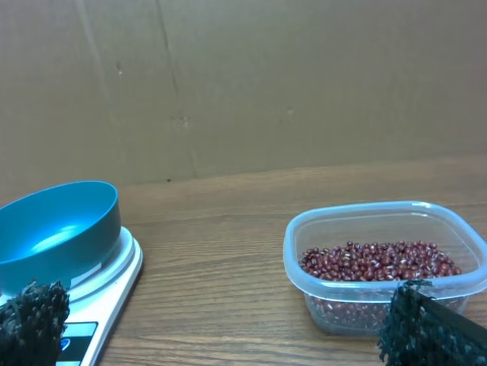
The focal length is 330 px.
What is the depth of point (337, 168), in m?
0.595
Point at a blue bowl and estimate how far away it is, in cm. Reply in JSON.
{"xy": [6, 249], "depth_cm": 39.4}
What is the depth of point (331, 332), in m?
0.289
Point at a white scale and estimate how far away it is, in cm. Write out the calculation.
Location: (101, 288)
Opposite edges: (71, 287), (118, 310)
Apparent size = sqrt((118 - 71)^2 + (310 - 287)^2) = 52 px
Actual size: about 5.7 cm
Distance from the camera = focal length * actual size / apparent size = 330 * 5.7 / 52 = 36.2 cm
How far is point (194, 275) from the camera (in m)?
0.394
